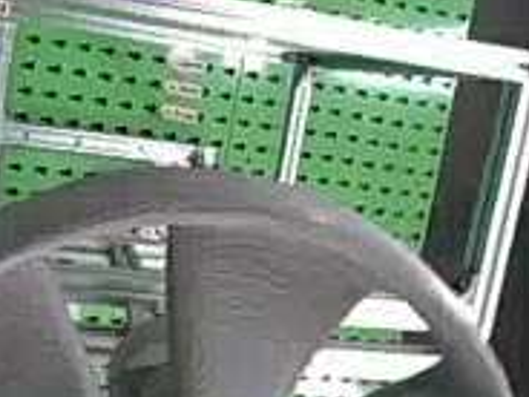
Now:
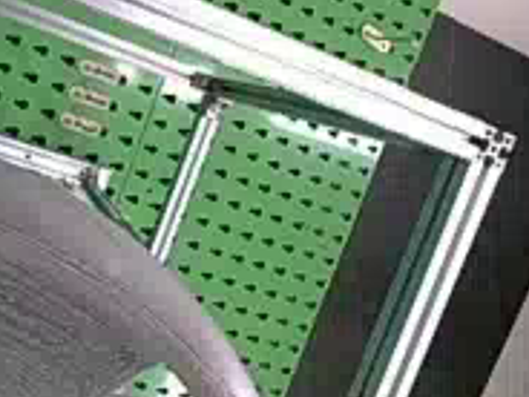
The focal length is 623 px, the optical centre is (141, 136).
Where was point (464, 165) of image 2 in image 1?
[518, 87]
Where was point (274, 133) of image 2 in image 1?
[353, 88]
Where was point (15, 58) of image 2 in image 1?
[113, 67]
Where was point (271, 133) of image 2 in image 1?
[350, 88]
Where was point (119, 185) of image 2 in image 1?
[222, 160]
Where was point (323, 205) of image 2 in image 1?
[409, 145]
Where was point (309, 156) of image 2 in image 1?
[388, 103]
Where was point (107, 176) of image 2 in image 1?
[212, 154]
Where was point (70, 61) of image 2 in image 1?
[161, 60]
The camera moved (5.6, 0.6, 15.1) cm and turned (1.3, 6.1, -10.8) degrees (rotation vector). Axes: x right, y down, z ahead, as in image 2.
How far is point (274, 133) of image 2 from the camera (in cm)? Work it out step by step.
In image 1: (353, 88)
Lens distortion: small
Without the rotation = (353, 88) rotated by (-1.3, -6.1, 10.8) degrees = (285, 137)
Parallax in x = 285 - 274 = 11 px
Pixels from centre = 285 - 141 = 144 px
Depth = (focal length * move right - pixels from centre * move ahead) / parallax = (623 * 5.6 - 144 * 15.1) / 11 = (3488.8 - 2174.4) / 11 = 1314.4 / 11 = 119.5 cm
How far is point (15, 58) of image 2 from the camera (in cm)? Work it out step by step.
In image 1: (113, 67)
Lens distortion: small
Without the rotation = (113, 67) rotated by (-1.3, -6.1, 10.8) degrees = (59, 70)
Parallax in x = 59 - 15 = 44 px
Pixels from centre = 59 - 141 = -82 px
Depth = (focal length * move right - pixels from centre * move ahead) / parallax = (623 * 5.6 - (-82) * 15.1) / 44 = (3488.8 - (-1238.2)) / 44 = 4727 / 44 = 107.4 cm
